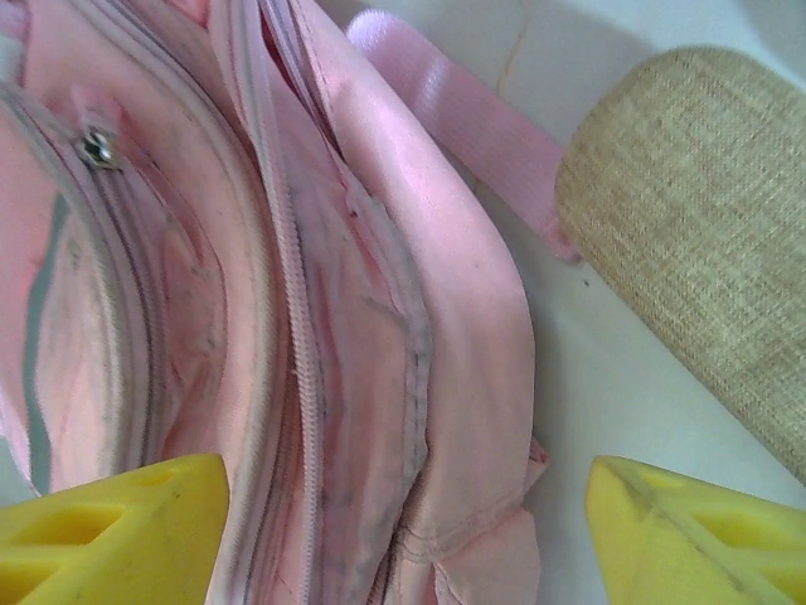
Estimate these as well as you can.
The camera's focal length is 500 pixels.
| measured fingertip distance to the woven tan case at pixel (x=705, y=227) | 0.086 m |
